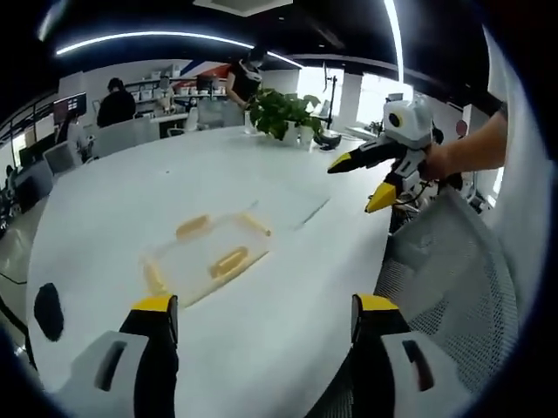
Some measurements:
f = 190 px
The distance from the camera to the spot at pixel <286, 245> is 29.1 cm.
Along the camera's viewing axis, the spot at pixel <123, 157> is 63.1 cm out.
The spot at pixel <271, 341> and the spot at pixel <286, 245> are 15.7 cm apart.
Between the spot at pixel <378, 139> and the spot at pixel <146, 286>, the greater distance from the camera belongs to the spot at pixel <378, 139>.
The depth of the spot at pixel <271, 341> is 16.0 cm.
In the comparison between the spot at pixel <283, 113> and the spot at pixel <377, 146>, the closer to the camera is the spot at pixel <377, 146>.
Measured point to point, the spot at pixel <377, 146> and the spot at pixel <146, 286> are 41.3 cm apart.
Taking depth into account, the spot at pixel <283, 113> and the spot at pixel <378, 139> are 57.7 cm apart.
